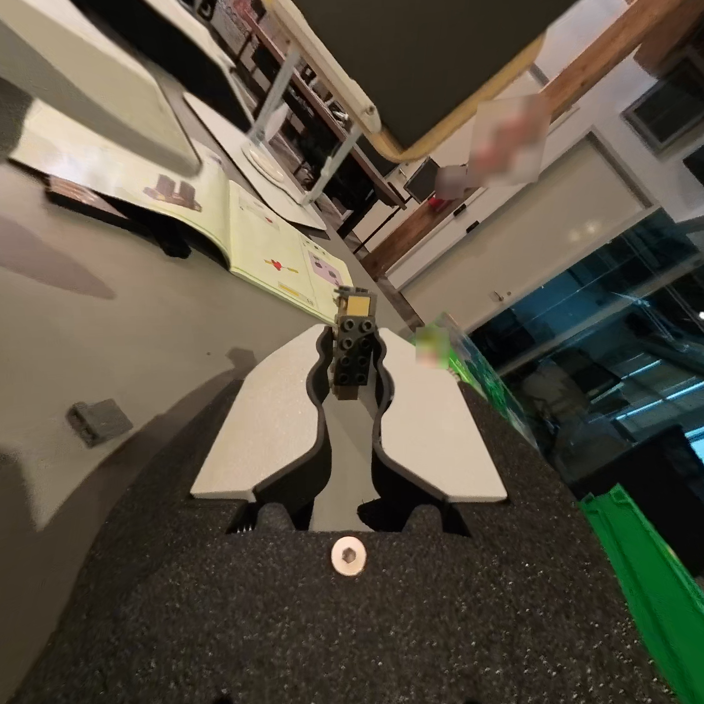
Given pixel (657,417) and pixel (377,146), return the one closer to the camera. Tell me briefly.

It looks like pixel (377,146) is nearer.

how far away is pixel (64,469) from pixel (657,417)
Tell me briefly.

Approximately 6304 mm.

How much distance separates the camera from pixel (594,319)? Tell me briefly.

3202 mm.

